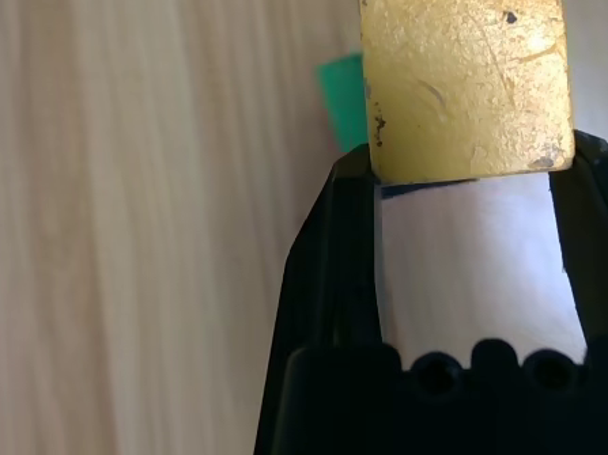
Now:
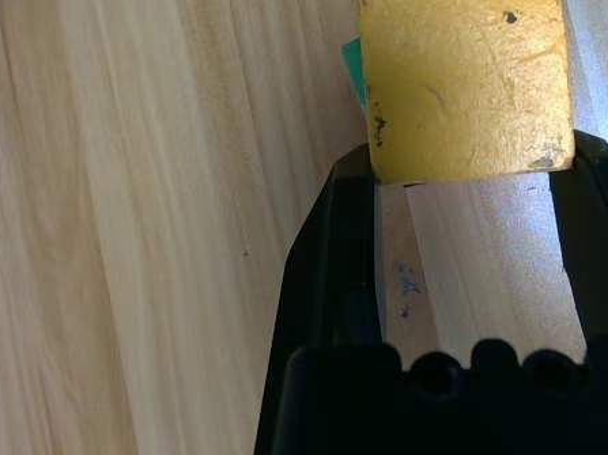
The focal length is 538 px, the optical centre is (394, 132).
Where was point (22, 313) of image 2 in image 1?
[19, 309]
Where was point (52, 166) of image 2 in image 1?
[58, 174]
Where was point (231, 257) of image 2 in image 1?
[216, 260]
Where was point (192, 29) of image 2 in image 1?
[192, 56]
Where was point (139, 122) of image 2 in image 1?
[140, 137]
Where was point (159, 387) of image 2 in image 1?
[141, 381]
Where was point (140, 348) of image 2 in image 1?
[126, 344]
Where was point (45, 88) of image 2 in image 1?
[57, 105]
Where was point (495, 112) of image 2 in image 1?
moved
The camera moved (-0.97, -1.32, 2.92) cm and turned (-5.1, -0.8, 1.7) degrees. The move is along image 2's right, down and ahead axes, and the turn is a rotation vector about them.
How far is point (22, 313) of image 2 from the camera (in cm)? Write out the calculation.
Same point in image 1: (19, 309)
Lens distortion: too large to triangulate
Depth by eye ≈ 23.7 cm
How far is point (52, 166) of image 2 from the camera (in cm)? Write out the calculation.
Same point in image 1: (58, 174)
Lens distortion: small
Corrected for the turn = (58, 174) rotated by (5.1, 0.8, -1.7) degrees = (70, 136)
Shift in y = 136 - 166 = -30 px
Pixels from centre = 136 - 132 = 4 px
Depth = (focal length · move down - pixels from centre · move ahead) / shift = (538 · (-1.32) - 4 · 2.92) / (-30) = (-710.16 - 11.68) / (-30) = -721.84 / (-30) = 24.1 cm
